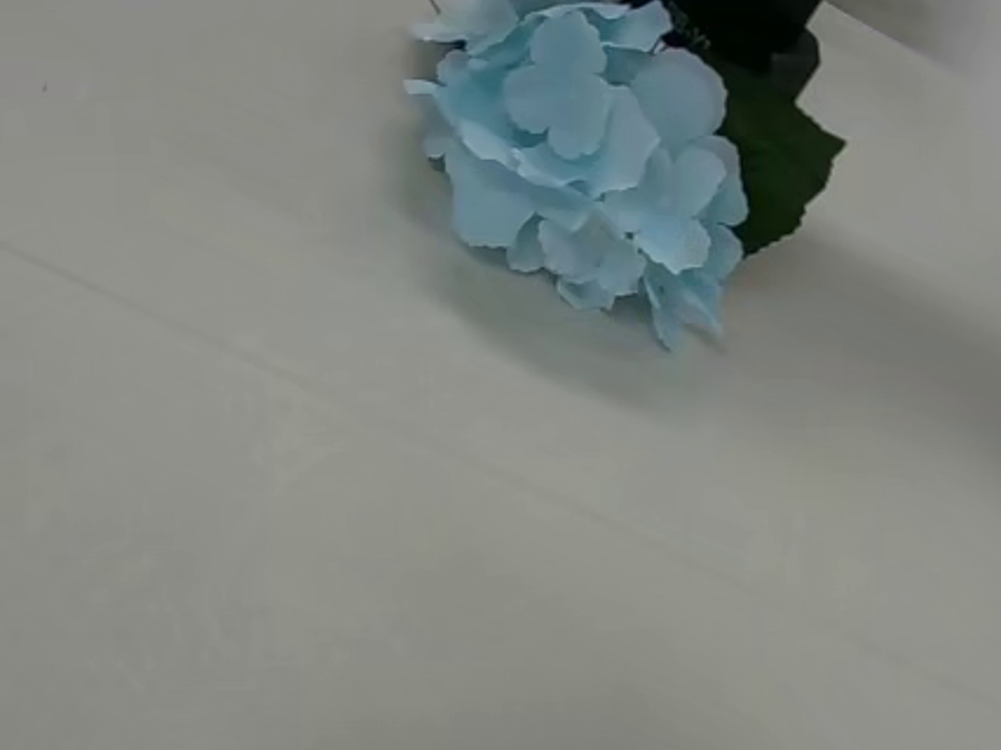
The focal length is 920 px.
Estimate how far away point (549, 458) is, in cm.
35.7
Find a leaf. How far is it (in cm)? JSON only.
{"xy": [786, 160], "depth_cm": 39.9}
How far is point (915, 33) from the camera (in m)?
0.610
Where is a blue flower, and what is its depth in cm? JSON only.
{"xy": [596, 153], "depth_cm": 35.1}
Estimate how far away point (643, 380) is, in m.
0.391
